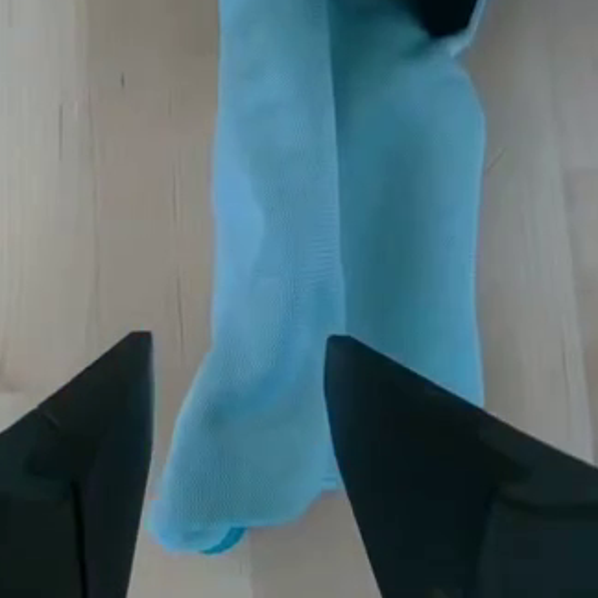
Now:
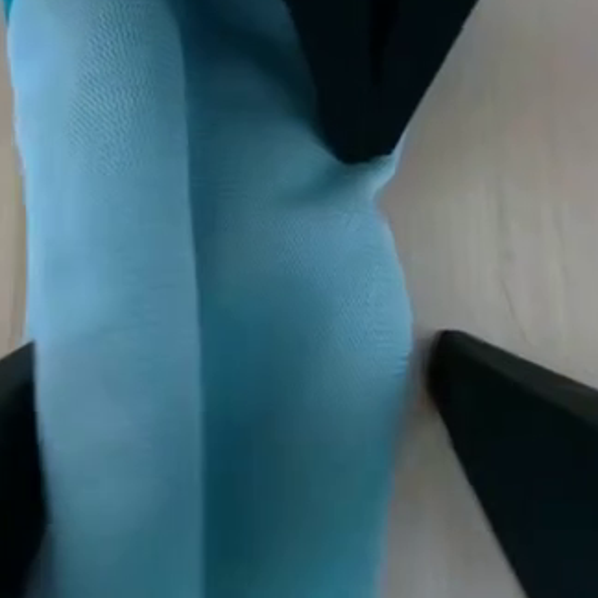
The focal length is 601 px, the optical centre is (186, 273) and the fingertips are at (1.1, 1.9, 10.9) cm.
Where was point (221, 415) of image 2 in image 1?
[354, 213]
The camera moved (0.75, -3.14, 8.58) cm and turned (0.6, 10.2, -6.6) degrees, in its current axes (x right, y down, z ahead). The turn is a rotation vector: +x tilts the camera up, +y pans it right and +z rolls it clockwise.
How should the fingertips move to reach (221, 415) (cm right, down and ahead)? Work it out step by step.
Same point in image 1: (354, 213)
Lens distortion: small
Without the rotation = (354, 213) rotated by (-0.6, -10.2, 6.6) degrees = (248, 234)
Disparity in y = 234 − 415 = -181 px
Pixels from centre = 234 − 273 = -39 px
Depth = (focal length × move down − pixels from centre × move ahead) / disparity = (601 × (-3.14) − (-39) × 8.58) / (-181) = (-1887.14 − (-334.62)) / (-181) = -1552.52 / (-181) = 8.6 cm
Right of the camera = (x − centre x) × depth / focal length = (221 − 186) × 8.6 / 601 = 0.5 cm
Down from the camera = (y − centre y) × depth / focal length = (415 − 273) × 8.6 / 601 = 2.0 cm
From the fingertips = (right, down, depth) − fingertips = (0.5, 2.0, 8.6) − (1.1, 1.9, 10.9) = (-0.6, 0.1, -2.3) cm
Is that point where the fingertips would close? yes
